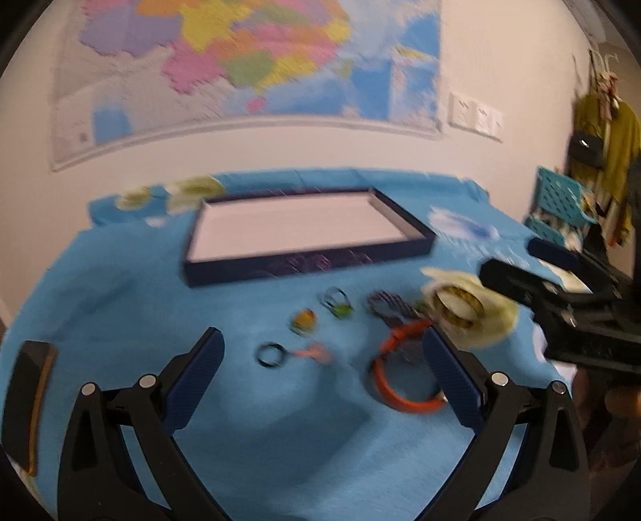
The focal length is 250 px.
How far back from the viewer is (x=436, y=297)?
9.02 inches

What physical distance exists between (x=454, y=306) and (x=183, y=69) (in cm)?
55.3

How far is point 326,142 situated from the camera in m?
0.452

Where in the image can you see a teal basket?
(561, 204)

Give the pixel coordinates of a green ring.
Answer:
(339,307)

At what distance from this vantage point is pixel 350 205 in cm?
42.7

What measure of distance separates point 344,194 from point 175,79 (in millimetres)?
394

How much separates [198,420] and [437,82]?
2.308 feet

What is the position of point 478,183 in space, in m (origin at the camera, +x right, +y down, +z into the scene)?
(0.471, -0.226, 0.612)

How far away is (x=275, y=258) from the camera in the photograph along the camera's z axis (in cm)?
22.8

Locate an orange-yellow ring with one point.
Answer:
(305, 319)

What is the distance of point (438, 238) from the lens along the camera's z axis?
1.120 ft

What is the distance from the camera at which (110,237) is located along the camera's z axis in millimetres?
320

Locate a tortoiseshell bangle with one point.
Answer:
(459, 307)

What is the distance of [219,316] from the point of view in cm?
20.1

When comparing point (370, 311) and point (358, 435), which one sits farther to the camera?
point (370, 311)

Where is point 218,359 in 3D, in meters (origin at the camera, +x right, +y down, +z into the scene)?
(-0.046, 0.045, 0.097)

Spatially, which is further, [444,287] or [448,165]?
[448,165]

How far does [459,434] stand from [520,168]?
0.929 metres

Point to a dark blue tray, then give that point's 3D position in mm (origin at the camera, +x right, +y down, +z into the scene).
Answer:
[305, 267], at (-17, 8, 244)

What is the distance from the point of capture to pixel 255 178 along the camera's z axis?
0.441m

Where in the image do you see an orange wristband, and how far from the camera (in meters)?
(401, 385), 0.149 meters

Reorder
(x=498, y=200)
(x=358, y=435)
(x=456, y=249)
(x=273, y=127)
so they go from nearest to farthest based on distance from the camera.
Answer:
1. (x=358, y=435)
2. (x=456, y=249)
3. (x=273, y=127)
4. (x=498, y=200)
